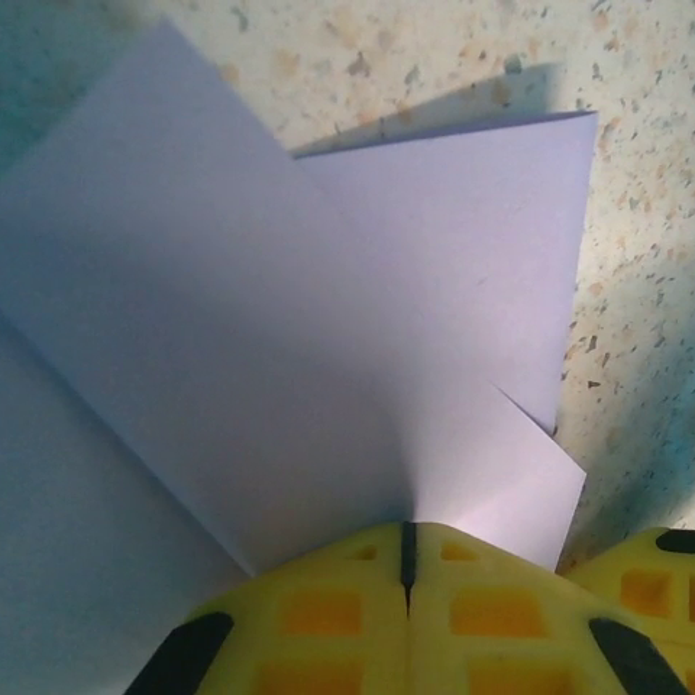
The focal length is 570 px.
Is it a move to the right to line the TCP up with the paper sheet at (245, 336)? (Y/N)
N

